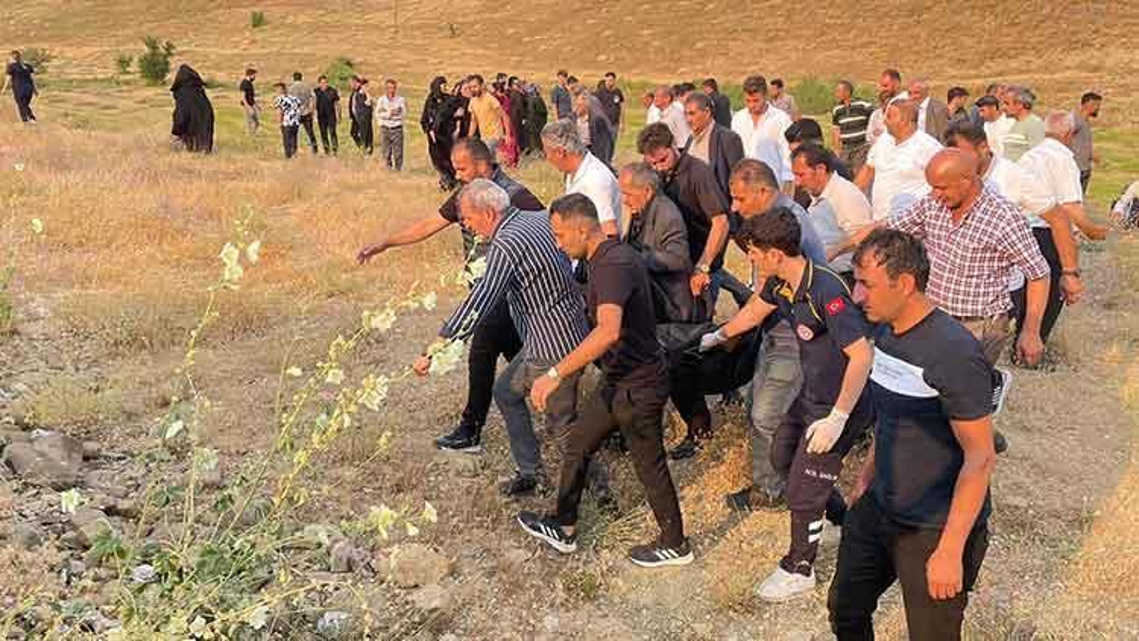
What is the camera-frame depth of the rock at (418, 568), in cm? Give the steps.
Edges: (387, 565), (449, 565)
True size across the view ≈ 27.5 cm
Apparent size = 449 − 387 = 62 px
Focal length ≈ 950 px
Distance from the camera = focal length × true size / apparent size = 950 × 27.5 / 62 = 421.4 cm
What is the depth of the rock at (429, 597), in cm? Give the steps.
Edges: (409, 599), (450, 594)
True size across the view ≈ 17.8 cm
Apparent size = √((450 − 409)² + (599 − 594)²) = 41 px
Distance from the camera = focal length × true size / apparent size = 950 × 17.8 / 41 = 412.4 cm
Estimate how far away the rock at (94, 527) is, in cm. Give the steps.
Edges: (81, 507), (98, 540)
True size across the view ≈ 16.4 cm
Apparent size = √((98 − 81)² + (540 − 507)²) = 37 px
Distance from the camera = focal length × true size / apparent size = 950 × 16.4 / 37 = 421.1 cm
